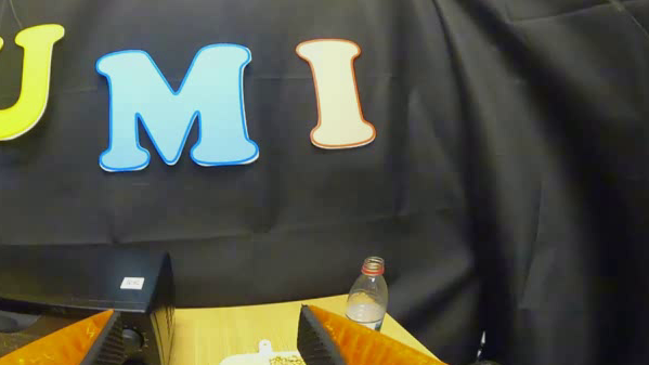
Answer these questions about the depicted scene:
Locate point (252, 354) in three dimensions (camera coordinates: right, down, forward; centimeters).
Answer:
(-8.8, 30.1, 47.1)

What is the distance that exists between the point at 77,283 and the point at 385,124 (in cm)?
72.9

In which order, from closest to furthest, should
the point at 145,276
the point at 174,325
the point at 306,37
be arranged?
1. the point at 145,276
2. the point at 174,325
3. the point at 306,37

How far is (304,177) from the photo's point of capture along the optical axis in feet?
2.45

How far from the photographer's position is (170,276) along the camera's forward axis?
20.91 inches

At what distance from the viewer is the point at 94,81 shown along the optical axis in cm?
58.2

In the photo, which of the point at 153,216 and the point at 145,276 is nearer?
the point at 145,276

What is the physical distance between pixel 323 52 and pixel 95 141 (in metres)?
0.56

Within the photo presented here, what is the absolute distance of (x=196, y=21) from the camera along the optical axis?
26.08 inches

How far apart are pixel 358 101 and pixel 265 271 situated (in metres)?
0.48

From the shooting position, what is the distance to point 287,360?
46.4 cm

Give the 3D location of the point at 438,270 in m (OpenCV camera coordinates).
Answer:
(0.311, 0.250, 0.856)

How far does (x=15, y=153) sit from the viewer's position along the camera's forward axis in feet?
1.70

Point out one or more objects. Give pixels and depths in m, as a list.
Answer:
- plastic bottle (366, 292): 0.453 m
- oven (131, 311): 0.320 m

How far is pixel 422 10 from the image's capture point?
0.90 meters

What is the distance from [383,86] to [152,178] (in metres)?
0.59

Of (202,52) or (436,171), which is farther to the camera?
(436,171)

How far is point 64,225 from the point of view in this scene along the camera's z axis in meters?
0.57
